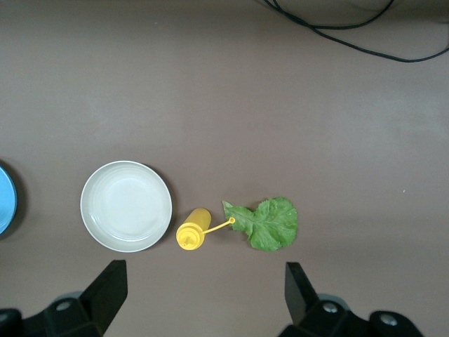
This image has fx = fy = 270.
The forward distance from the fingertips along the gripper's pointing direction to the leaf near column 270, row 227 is 15.9 in.
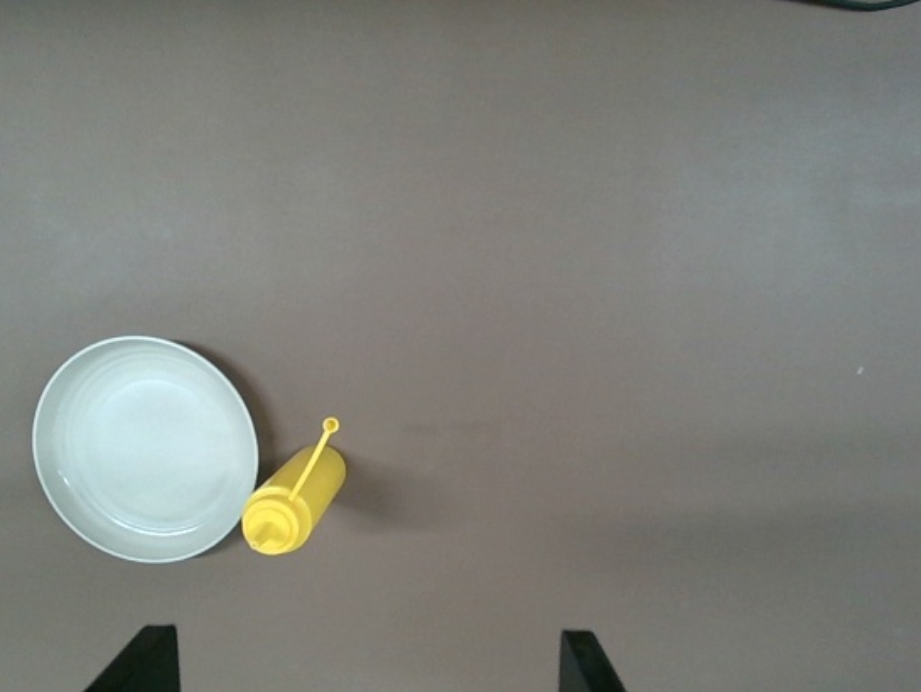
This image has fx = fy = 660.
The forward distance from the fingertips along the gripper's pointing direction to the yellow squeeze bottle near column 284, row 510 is 10.1 in.
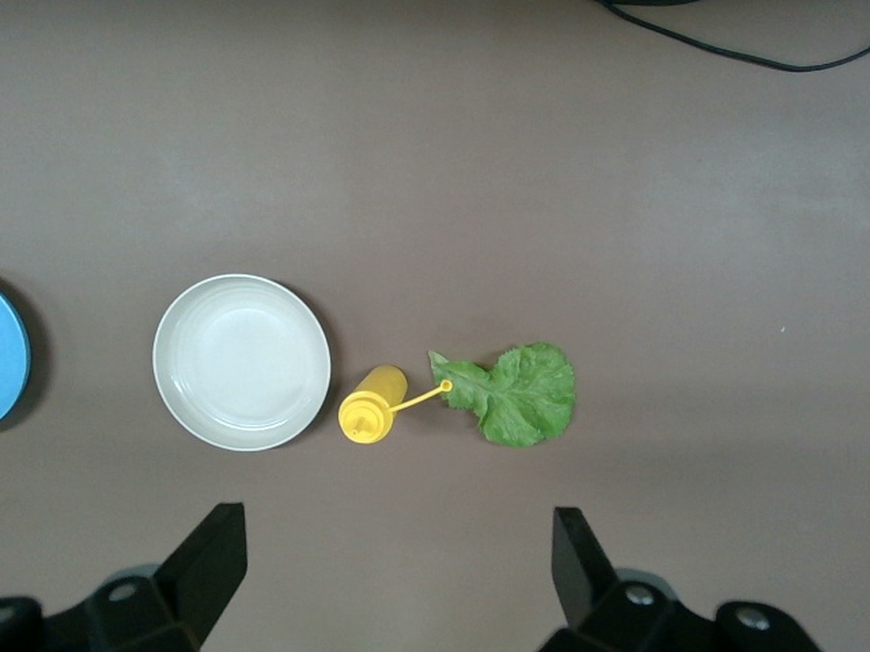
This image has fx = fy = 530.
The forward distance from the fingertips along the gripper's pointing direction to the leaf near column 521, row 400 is 16.0 in.
